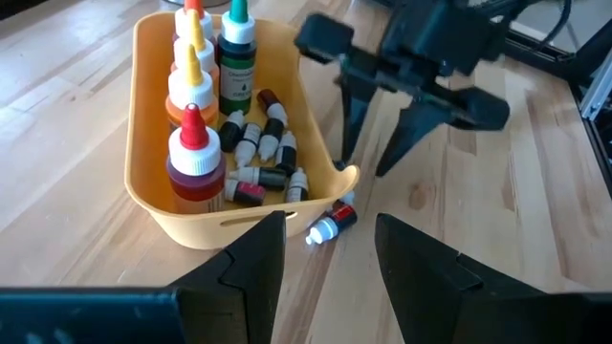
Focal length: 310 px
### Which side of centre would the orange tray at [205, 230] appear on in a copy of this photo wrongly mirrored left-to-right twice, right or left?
left

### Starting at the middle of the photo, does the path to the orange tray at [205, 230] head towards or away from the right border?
away from

